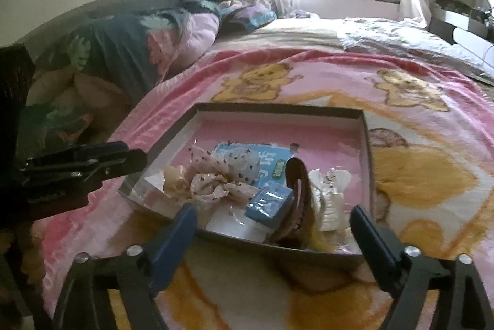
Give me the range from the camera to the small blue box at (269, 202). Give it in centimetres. 19 cm or so.
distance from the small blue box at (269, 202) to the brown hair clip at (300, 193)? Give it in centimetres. That's roughly 4 cm.
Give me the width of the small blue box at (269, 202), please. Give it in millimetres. I'd say 35 mm.
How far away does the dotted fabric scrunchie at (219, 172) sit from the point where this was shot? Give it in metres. Roughly 0.23 m from the viewpoint.
